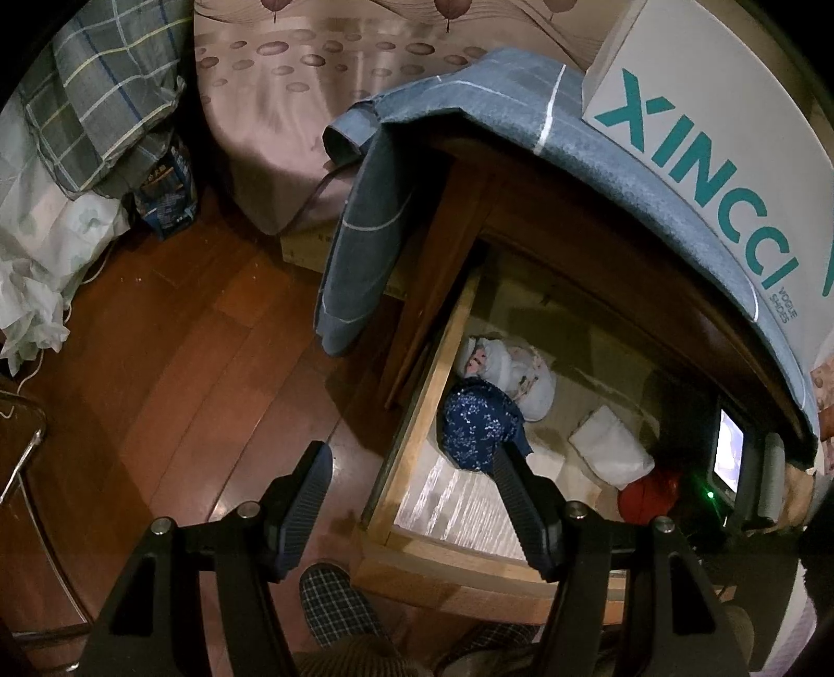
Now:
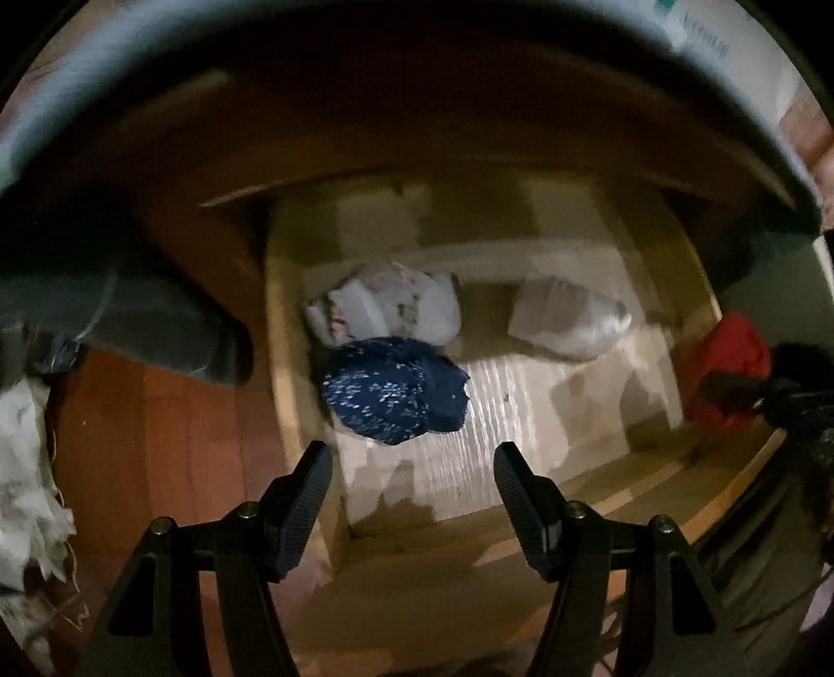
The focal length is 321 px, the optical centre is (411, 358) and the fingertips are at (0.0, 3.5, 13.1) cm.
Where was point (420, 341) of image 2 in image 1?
[519, 409]
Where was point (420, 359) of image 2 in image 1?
[518, 419]
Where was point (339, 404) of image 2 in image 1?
[458, 413]
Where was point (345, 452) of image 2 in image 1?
[419, 458]
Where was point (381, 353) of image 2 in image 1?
[500, 398]
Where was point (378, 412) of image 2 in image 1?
[478, 434]
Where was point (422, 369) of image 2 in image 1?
[516, 426]
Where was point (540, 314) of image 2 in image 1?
[597, 437]
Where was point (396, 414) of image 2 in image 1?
[485, 445]
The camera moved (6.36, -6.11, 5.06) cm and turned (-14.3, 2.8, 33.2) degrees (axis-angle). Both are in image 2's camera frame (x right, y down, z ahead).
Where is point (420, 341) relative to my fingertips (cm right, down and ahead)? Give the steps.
In image 1: (519, 409)
Lens distortion: too large to triangulate
Estimated depth: about 20.8 cm
Right of the camera = (x - centre x) * depth / focal length = (420 - 411) * 20.8 / 321 = 0.6 cm
Down from the camera = (y - centre y) * depth / focal length = (341 - 358) * 20.8 / 321 = -1.1 cm
Offset = (right, down, depth) - fingertips = (0.6, -1.1, 20.8) - (0.0, 3.5, 13.1) = (0.6, -4.6, 7.7) cm
If I closed now, would that point be between the fingertips? no
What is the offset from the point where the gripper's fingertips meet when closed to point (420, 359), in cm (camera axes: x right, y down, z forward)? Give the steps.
In image 1: (518, 419)
Lens distortion: small
Without the rotation = (518, 419) rotated by (14.3, -2.8, -33.2) degrees = (495, 279)
Disparity in y = 279 - 359 = -80 px
Pixels from centre = 279 - 358 = -79 px
Depth = (focal length * move down - pixels from centre * move ahead) / disparity = (321 * (-6.11) - (-79) * 5.06) / (-80) = (-1961.31 - (-399.74)) / (-80) = -1561.57 / (-80) = 19.5 cm
Right of the camera = (x - centre x) * depth / focal length = (420 - 411) * 19.5 / 321 = 0.5 cm
Down from the camera = (y - centre y) * depth / focal length = (359 - 358) * 19.5 / 321 = 0.1 cm
Offset = (right, down, depth) - fingertips = (0.5, 0.1, 19.5) - (0.0, 3.5, 13.1) = (0.5, -3.4, 6.4) cm
If I closed now, would that point be between the fingertips? no
